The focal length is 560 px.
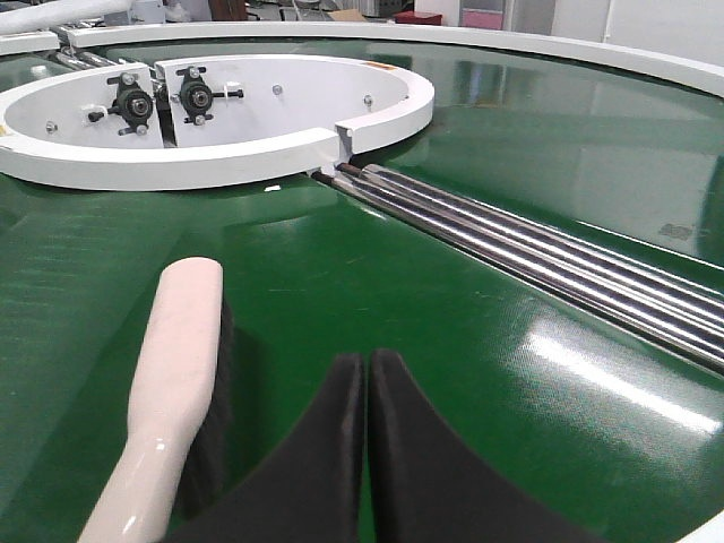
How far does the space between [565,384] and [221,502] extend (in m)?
0.31

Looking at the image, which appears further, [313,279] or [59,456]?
[313,279]

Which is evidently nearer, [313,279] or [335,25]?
[313,279]

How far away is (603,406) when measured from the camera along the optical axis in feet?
1.06

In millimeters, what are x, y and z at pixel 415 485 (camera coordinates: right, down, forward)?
(6, 29, 69)

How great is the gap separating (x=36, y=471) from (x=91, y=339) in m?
0.11

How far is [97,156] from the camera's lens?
584 mm

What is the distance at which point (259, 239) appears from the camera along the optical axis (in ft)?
1.66

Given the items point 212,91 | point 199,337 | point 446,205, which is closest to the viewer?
point 199,337

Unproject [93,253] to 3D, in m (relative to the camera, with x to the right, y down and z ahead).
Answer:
(-0.230, 0.000, 0.480)

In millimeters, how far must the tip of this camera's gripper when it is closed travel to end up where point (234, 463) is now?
199

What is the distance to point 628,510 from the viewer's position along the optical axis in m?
0.27

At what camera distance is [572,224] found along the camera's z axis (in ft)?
1.75

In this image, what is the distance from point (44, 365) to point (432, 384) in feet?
0.80

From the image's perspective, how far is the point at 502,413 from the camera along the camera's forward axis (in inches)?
12.49

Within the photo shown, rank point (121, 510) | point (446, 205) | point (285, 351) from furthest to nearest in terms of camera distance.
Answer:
point (446, 205) > point (285, 351) > point (121, 510)

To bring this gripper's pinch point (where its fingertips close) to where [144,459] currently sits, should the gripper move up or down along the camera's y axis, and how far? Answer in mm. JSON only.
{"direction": "down", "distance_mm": 46}

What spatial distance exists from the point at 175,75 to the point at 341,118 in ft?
1.02

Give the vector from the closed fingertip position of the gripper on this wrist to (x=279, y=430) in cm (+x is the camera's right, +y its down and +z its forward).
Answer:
(-4.6, 6.7, 18.9)

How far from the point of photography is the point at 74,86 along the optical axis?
90.3 centimetres

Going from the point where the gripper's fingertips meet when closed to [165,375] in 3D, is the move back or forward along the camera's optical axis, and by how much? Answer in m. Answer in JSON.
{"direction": "forward", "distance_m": 0.141}

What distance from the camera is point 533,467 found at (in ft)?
0.94

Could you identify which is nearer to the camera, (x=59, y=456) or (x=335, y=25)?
(x=59, y=456)

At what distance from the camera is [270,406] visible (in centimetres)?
32.5

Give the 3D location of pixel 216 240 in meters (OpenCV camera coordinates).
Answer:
(-0.131, -0.012, 0.503)

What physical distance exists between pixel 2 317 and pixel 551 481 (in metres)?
0.38

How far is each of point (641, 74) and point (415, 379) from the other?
1.03m
